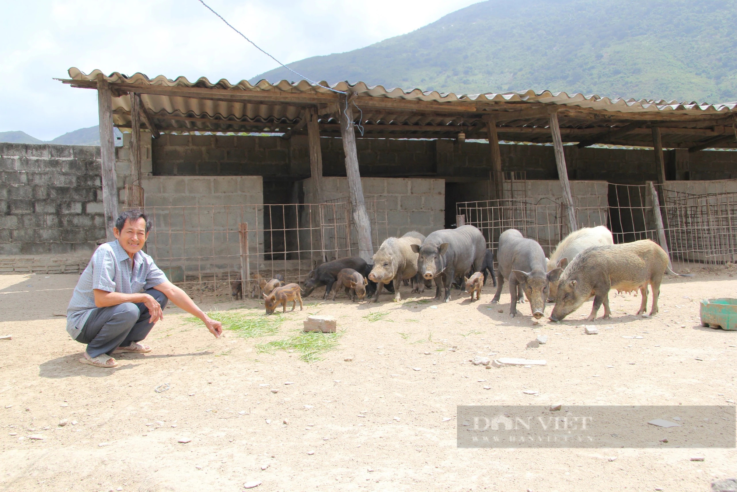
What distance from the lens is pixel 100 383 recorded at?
150 inches

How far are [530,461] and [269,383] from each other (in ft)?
6.66

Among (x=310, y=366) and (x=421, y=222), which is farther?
(x=421, y=222)

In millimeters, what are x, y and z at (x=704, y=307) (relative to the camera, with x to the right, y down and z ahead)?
(3564, 651, 5395)

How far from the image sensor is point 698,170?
14711mm

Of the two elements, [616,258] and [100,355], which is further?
[616,258]

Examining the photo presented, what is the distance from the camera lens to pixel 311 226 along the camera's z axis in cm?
944

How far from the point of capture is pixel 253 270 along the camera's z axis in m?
9.34

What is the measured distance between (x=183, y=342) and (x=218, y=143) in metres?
7.17

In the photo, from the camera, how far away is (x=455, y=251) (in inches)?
307

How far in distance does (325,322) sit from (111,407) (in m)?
2.46

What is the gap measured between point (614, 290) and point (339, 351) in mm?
5245

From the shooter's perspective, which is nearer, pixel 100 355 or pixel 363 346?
pixel 100 355

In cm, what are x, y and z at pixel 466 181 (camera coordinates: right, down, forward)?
(248, -162, 1281)

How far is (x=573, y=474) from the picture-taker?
8.08ft

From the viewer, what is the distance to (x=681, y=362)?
4.20m

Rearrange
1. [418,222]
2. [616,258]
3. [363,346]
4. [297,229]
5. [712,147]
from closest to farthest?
[363,346]
[616,258]
[297,229]
[418,222]
[712,147]

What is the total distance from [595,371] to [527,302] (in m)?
3.26

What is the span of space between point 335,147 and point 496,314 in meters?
7.00

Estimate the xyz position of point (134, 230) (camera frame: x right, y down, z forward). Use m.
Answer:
(-1.88, -0.12, 4.07)

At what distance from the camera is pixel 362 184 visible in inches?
389

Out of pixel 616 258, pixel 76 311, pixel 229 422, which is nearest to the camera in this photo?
pixel 229 422

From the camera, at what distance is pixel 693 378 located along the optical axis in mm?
3775
